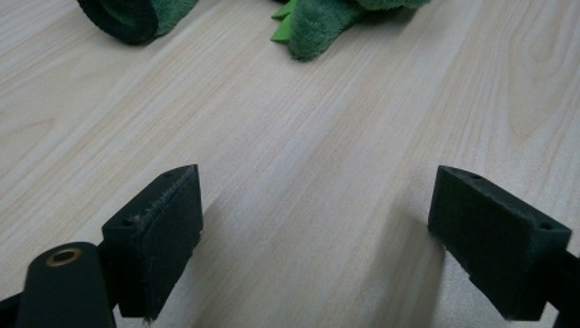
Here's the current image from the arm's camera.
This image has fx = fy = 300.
How far away does the spot at pixel (130, 52) sit from the point where this was shot? Answer in a sentence.
Answer:
From the viewpoint of this photo, the spot at pixel (130, 52) is 14.4 cm away.
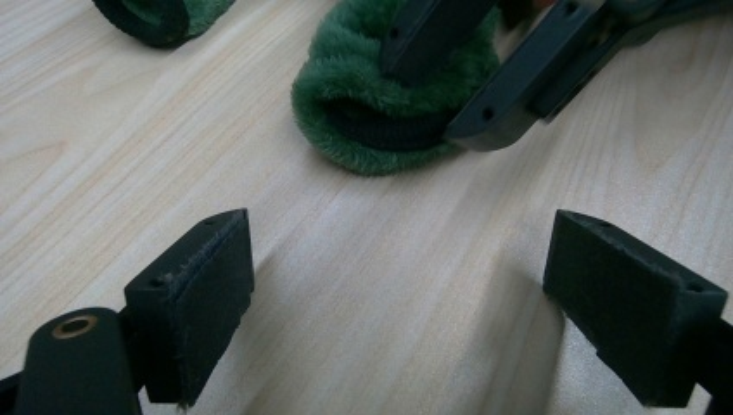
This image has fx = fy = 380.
How far away does the spot at pixel (2, 277) sit from the point where this was shot? Answer in a sentence.
Answer:
From the viewpoint of this photo, the spot at pixel (2, 277) is 10.4 cm away.
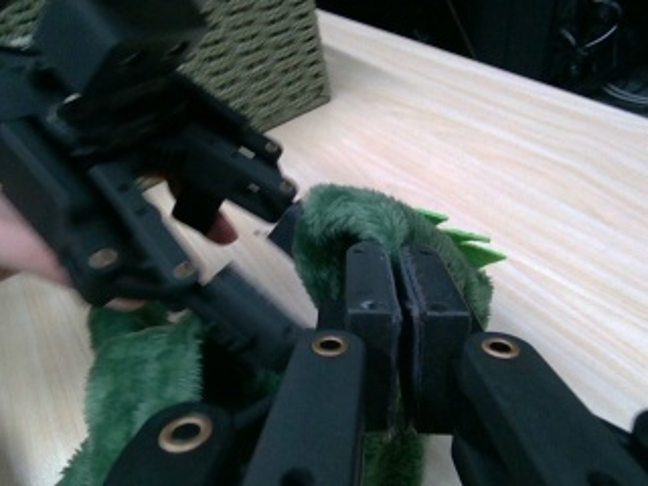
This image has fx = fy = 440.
How far away does the spot at pixel (53, 55) sit from the point where this was shot? Answer in a sentence.
Answer:
From the viewpoint of this photo, the spot at pixel (53, 55) is 13.5 cm away.
